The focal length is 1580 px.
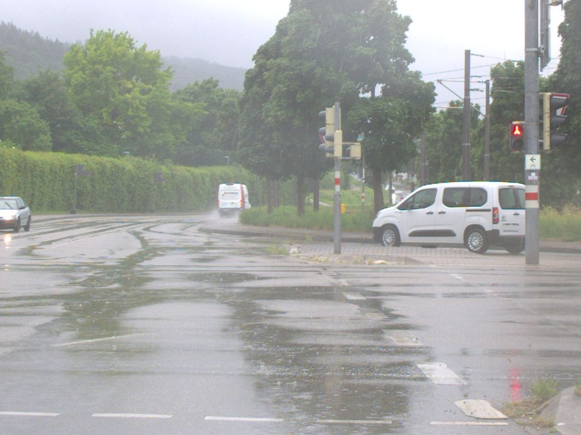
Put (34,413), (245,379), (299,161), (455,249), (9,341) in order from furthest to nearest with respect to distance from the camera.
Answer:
(299,161) → (455,249) → (9,341) → (245,379) → (34,413)

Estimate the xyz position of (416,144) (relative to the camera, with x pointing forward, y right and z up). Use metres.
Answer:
(53.20, 4.22, 2.42)

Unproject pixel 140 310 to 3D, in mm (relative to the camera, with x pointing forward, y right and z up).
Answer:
(19066, -1803, -1118)

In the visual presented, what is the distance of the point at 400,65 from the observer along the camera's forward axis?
2078 inches

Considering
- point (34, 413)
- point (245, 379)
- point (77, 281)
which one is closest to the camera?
point (34, 413)

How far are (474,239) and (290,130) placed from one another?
51.5 ft

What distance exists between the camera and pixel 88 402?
1092 cm

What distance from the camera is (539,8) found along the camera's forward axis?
31.8 metres

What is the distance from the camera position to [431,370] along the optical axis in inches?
510

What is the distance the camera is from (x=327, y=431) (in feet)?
31.5

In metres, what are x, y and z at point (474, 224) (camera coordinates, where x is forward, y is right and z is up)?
(39.73, 4.60, -0.17)

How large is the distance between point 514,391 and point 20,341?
5.80 metres

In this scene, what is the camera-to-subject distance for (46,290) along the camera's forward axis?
72.6 ft

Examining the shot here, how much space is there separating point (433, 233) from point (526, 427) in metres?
31.0

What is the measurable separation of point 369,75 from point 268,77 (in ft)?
36.6

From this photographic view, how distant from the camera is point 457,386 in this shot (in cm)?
1211

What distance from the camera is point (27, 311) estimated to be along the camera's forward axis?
61.4ft

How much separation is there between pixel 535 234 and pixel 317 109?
15.6 m

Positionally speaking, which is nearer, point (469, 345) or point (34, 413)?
point (34, 413)

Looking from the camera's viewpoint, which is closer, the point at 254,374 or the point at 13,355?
the point at 254,374

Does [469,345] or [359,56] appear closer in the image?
[469,345]

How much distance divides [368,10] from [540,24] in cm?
2219

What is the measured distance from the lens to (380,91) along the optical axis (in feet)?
183
